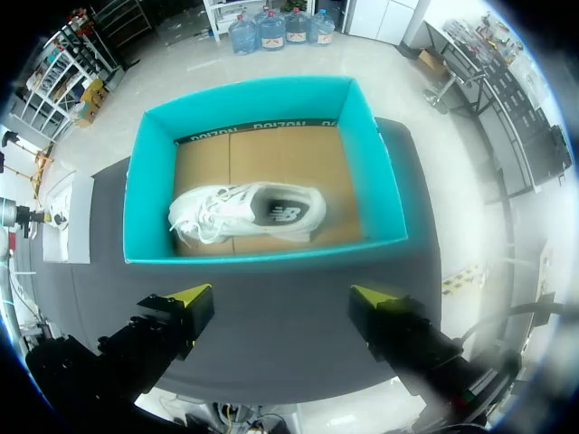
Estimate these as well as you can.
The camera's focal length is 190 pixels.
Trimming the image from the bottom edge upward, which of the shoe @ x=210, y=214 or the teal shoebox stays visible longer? the teal shoebox
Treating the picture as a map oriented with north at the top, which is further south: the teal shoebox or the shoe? the shoe
